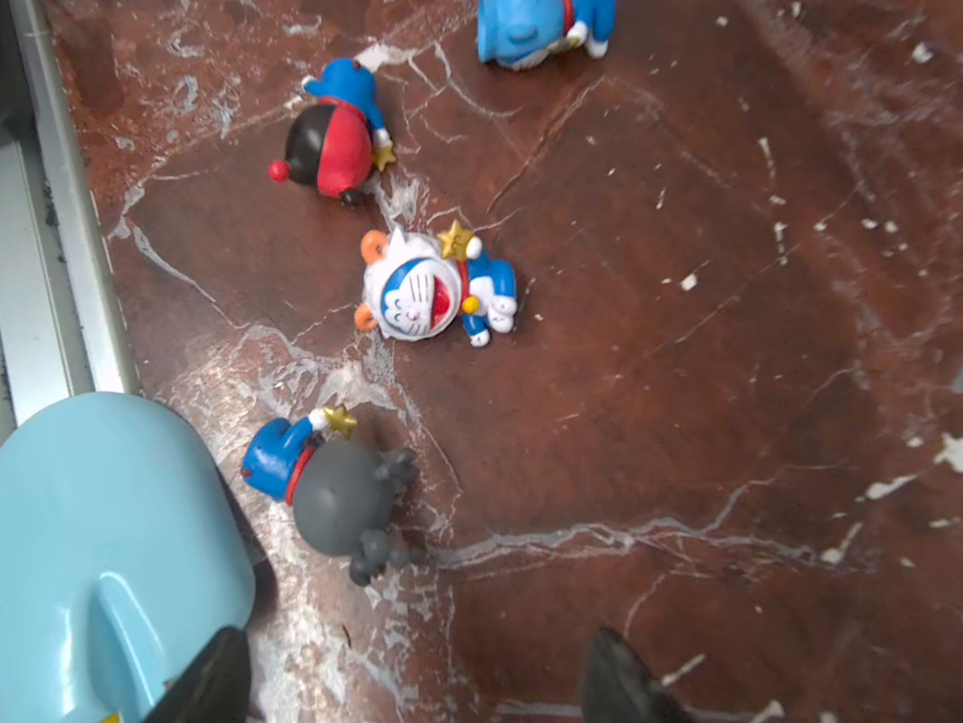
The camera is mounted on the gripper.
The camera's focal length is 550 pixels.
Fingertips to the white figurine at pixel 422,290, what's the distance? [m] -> 0.089 m
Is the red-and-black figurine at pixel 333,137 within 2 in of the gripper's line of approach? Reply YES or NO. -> NO
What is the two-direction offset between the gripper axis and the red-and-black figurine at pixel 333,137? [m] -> 0.022 m left and 0.062 m up
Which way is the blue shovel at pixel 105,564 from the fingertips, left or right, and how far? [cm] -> 8.0 cm left
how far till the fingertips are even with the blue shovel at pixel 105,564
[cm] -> 4.5 cm
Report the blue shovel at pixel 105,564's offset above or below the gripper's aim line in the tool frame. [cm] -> 3.0 cm down
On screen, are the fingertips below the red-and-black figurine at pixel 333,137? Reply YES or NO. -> YES
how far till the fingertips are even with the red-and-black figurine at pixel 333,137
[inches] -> 4.8 in
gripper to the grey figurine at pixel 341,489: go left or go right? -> left
